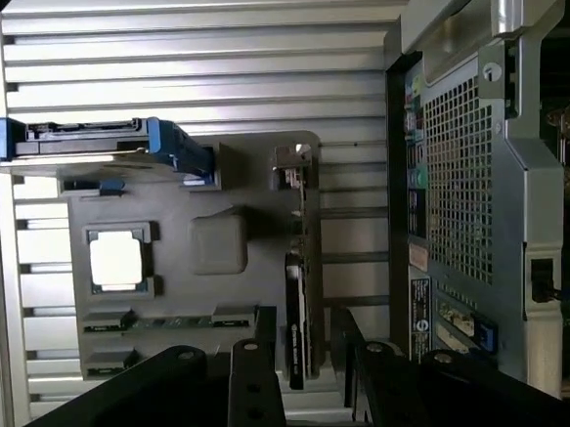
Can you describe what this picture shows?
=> A black two-fingered gripper is above a slatted metallic surface holding a gray fixture board with computer parts fitted in it, next to an open metal computer case.
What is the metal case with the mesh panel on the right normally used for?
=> It is normally used to house and protect the parts of a computer.
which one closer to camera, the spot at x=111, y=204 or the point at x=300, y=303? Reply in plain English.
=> The nearer one is the point at x=300, y=303.
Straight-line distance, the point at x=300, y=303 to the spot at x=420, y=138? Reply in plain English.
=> Estimated: 5.9 inches.
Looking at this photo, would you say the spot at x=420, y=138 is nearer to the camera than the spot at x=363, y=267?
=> yep
